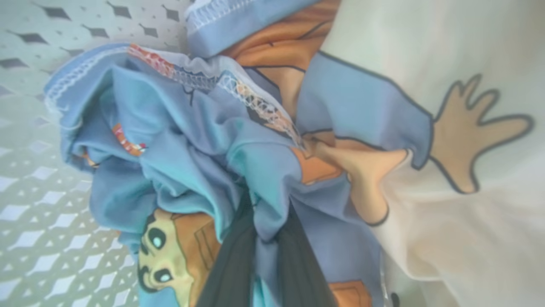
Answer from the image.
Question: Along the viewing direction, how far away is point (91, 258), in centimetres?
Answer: 10.5 cm

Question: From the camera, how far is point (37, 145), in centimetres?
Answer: 8.2 cm

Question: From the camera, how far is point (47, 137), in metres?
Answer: 0.086 m

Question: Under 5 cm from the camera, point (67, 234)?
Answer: Nope

